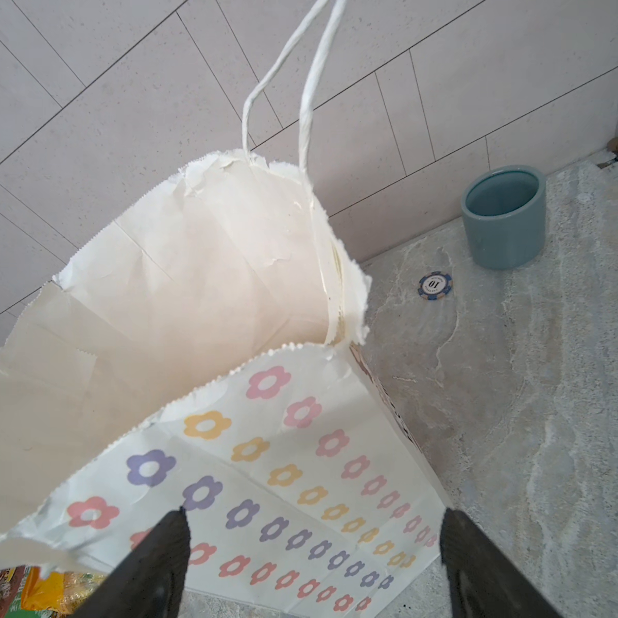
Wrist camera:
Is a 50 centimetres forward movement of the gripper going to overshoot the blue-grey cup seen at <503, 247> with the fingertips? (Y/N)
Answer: Y.
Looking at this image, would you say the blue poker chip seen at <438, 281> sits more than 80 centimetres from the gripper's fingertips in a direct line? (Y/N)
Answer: N.
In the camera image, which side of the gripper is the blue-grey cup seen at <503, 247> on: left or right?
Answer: Right.
